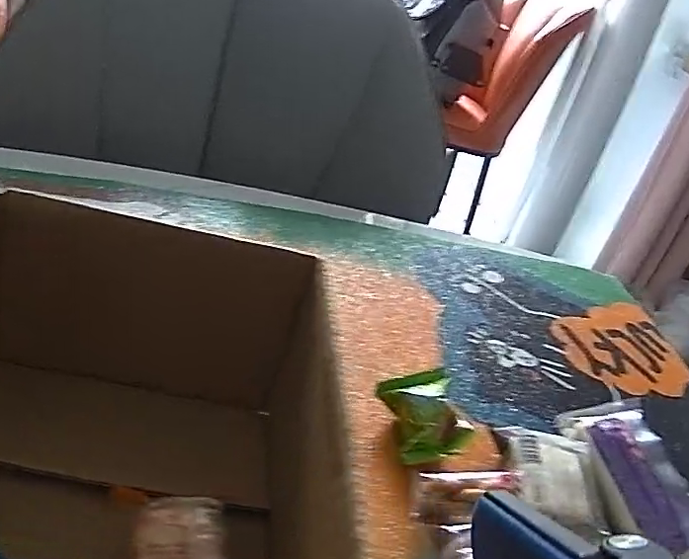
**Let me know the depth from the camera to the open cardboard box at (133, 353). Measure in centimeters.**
34.3 centimeters

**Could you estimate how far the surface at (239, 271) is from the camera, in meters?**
0.328 meters

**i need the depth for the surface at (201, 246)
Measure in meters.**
0.321 meters

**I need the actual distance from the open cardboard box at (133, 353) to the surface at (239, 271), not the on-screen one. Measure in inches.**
2.7 inches

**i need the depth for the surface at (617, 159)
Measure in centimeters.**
199.4 centimeters

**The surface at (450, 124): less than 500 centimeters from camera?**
yes

